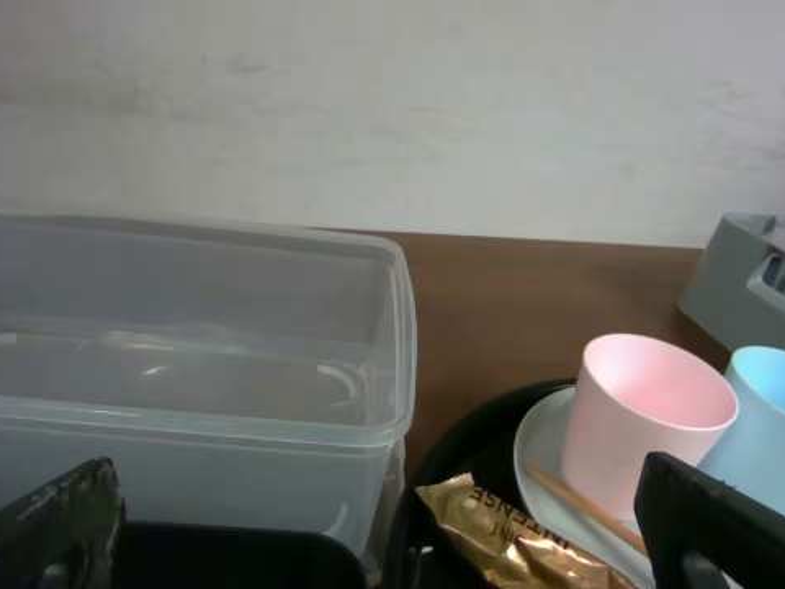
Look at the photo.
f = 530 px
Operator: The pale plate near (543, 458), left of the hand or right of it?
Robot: right
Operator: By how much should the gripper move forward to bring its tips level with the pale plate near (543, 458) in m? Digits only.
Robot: 0.187
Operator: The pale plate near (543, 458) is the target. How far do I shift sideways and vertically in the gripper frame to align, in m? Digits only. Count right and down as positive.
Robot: (0.102, 0.169)
